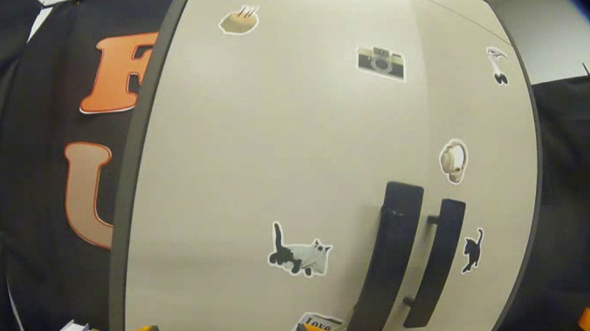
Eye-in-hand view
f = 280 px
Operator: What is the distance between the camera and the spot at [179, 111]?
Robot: 22.3 centimetres
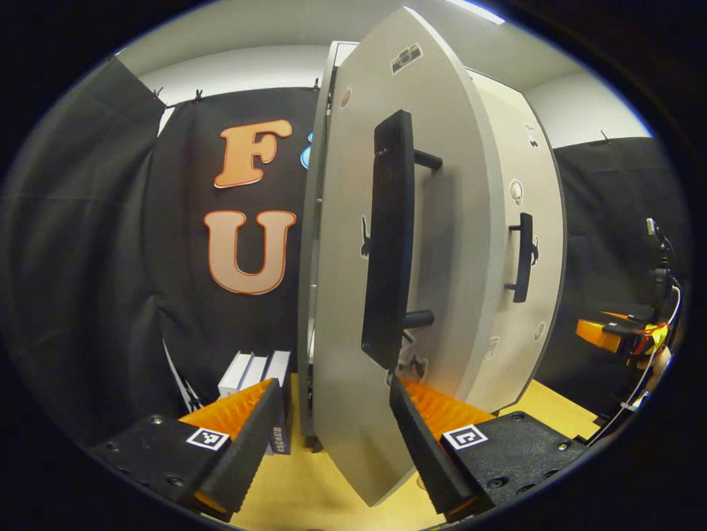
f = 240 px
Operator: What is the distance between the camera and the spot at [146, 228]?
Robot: 58.0 centimetres
